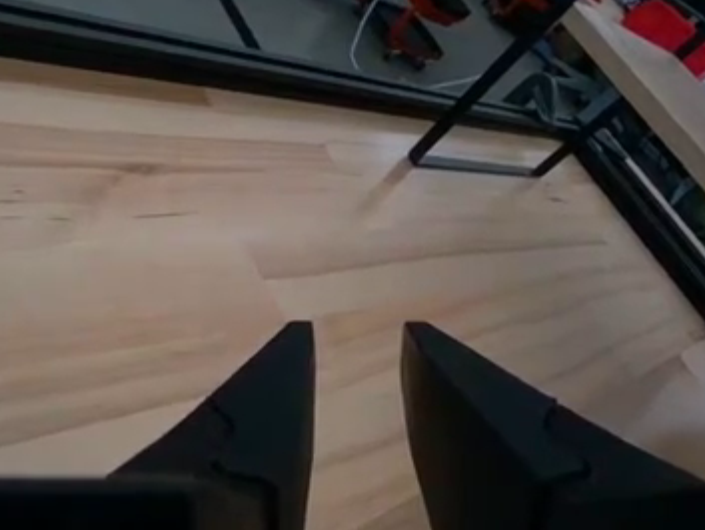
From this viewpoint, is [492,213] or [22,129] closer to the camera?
[22,129]

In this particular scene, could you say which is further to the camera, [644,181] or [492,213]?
[644,181]

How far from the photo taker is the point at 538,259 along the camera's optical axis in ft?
1.670

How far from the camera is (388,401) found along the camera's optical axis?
0.313 meters

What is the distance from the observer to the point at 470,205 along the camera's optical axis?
0.495m

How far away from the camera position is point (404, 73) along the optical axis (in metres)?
2.642

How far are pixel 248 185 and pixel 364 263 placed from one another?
0.078m

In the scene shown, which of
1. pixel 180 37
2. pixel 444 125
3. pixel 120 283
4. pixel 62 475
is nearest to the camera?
pixel 62 475

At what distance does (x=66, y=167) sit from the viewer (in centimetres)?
27.1

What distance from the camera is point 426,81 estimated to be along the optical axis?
8.802 feet

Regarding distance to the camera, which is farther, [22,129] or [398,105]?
[398,105]

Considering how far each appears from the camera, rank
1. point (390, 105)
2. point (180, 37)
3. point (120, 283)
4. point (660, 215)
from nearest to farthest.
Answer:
point (120, 283) → point (180, 37) → point (390, 105) → point (660, 215)

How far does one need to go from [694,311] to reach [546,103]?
254 millimetres

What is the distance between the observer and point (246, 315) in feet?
0.942

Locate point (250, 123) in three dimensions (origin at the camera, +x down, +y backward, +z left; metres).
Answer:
(-0.084, -0.378, 0.061)

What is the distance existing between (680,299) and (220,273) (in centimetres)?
52.6

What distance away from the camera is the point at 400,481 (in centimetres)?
28.8

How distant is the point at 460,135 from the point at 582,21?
18.0 cm

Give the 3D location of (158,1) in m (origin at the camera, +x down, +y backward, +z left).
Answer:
(-0.825, -1.949, 0.606)

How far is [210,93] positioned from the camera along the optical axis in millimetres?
371

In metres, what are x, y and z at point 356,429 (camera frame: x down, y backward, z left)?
(0.072, -0.289, -0.001)

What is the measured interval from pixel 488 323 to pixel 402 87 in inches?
8.42

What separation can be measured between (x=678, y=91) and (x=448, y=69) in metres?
2.645
